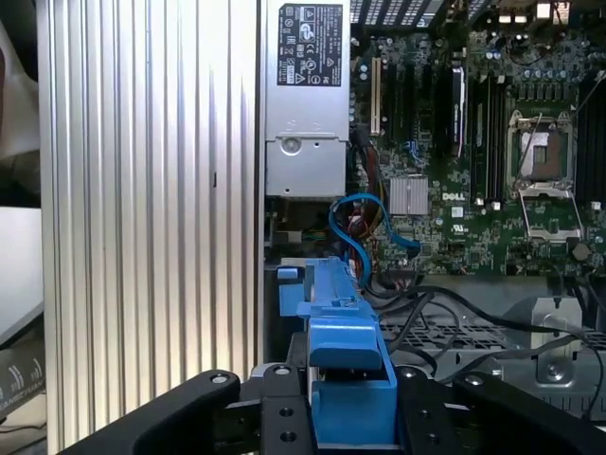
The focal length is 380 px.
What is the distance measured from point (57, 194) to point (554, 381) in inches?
23.70

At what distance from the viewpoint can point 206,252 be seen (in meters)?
0.465

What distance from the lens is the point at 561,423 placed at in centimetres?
8.3

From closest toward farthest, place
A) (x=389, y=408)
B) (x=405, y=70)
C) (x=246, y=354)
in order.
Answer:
(x=389, y=408) → (x=405, y=70) → (x=246, y=354)

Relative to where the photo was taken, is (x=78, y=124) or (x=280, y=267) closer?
(x=280, y=267)

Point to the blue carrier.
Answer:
(347,378)

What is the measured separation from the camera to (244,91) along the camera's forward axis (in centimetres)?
46.1

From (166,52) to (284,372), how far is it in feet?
1.521

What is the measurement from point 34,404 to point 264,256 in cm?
42.1

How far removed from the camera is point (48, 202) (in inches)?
18.32

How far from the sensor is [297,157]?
0.975 ft

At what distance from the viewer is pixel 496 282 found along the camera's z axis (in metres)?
0.462

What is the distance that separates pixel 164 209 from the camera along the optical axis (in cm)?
46.3

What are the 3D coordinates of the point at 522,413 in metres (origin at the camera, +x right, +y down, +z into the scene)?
(0.051, 0.042, 0.087)

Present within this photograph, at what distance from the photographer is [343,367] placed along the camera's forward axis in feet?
0.342

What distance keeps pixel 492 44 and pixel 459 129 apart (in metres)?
0.148

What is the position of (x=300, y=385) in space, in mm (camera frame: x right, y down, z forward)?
(0, 43, 105)

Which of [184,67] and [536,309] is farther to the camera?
[184,67]
